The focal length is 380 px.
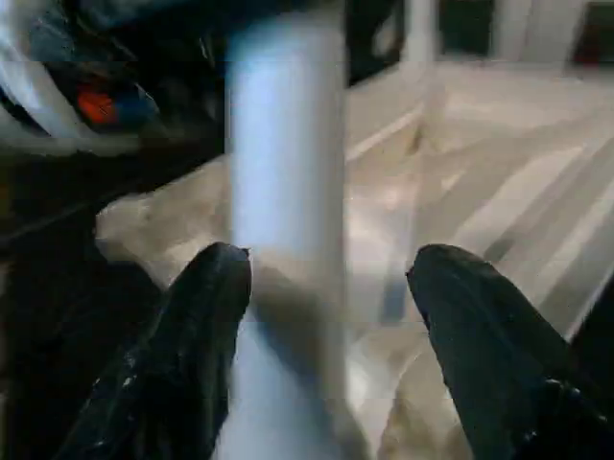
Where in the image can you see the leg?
[283,191]

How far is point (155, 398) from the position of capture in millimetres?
59
